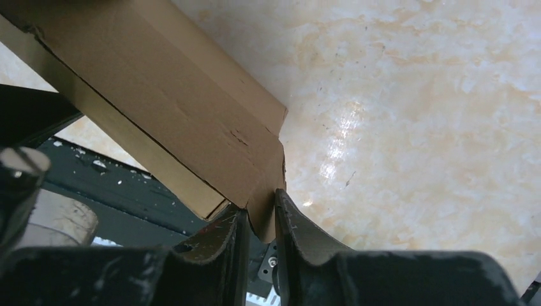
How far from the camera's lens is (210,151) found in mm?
129

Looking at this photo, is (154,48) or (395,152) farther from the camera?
(395,152)

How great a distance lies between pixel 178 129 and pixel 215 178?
0.095 feet

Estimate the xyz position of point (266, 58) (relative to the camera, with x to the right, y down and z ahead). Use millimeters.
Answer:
(-5, -111, 320)

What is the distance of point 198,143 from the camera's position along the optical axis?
5.06 inches

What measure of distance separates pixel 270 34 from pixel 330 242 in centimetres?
28.5

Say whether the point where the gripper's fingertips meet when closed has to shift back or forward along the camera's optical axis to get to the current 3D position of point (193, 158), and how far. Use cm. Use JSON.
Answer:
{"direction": "back", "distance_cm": 2.6}

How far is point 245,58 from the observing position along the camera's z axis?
322mm

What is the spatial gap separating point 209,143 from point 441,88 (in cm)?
29.8

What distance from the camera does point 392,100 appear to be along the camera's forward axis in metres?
0.321

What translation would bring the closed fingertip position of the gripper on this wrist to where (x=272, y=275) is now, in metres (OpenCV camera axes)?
(0.006, 0.147, 0.233)

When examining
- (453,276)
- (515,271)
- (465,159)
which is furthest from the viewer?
(515,271)

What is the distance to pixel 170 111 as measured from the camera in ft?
0.420

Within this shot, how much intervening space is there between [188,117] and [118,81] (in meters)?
0.033

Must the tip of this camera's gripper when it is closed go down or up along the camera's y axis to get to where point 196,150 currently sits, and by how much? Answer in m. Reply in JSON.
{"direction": "up", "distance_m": 0.022}

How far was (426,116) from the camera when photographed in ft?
1.059

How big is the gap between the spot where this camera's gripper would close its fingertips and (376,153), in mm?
232

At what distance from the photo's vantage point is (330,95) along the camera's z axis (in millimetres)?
325

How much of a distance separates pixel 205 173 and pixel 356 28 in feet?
0.874

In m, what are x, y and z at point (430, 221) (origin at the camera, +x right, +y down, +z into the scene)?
(0.208, 0.087, 0.355)

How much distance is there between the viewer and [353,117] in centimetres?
32.9

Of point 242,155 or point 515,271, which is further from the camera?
point 515,271

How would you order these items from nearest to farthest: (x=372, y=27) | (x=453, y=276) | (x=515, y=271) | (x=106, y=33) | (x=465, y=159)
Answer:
1. (x=453, y=276)
2. (x=106, y=33)
3. (x=372, y=27)
4. (x=465, y=159)
5. (x=515, y=271)

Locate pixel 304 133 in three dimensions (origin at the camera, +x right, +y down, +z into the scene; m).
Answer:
(0.042, -0.026, 0.339)

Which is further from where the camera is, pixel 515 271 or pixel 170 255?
pixel 515 271

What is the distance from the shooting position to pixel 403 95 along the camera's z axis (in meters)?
0.319

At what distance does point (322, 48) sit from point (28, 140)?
0.277 metres
